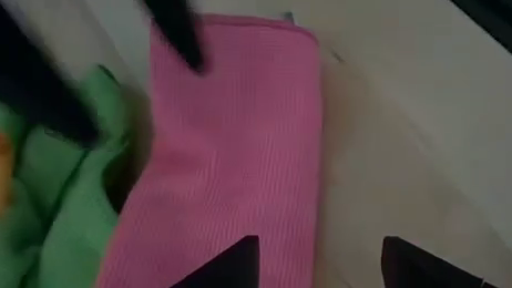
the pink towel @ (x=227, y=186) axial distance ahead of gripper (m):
0.048
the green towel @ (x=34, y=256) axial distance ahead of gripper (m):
0.055
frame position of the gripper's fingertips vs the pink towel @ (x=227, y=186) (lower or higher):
lower
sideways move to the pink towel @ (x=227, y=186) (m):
left 0.039
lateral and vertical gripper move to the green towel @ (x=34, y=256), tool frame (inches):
left 5.4 and down 1.3
